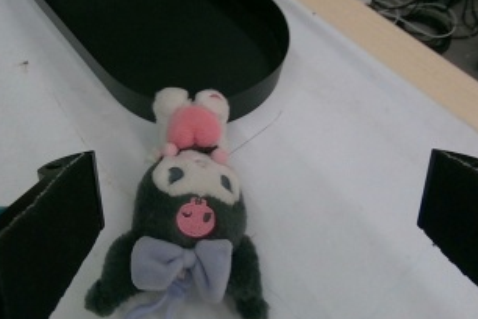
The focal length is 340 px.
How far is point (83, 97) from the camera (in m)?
0.26
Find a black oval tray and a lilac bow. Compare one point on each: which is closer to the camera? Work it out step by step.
Black oval tray: pixel (169, 24), depth: about 30.5 cm
Lilac bow: pixel (161, 260), depth: about 15.5 cm
Compare the depths: 15.5 < 30.5
Closer to the camera: lilac bow
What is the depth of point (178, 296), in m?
0.18
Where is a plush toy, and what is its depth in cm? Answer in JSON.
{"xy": [185, 247], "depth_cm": 16.0}
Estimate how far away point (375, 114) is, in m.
0.26
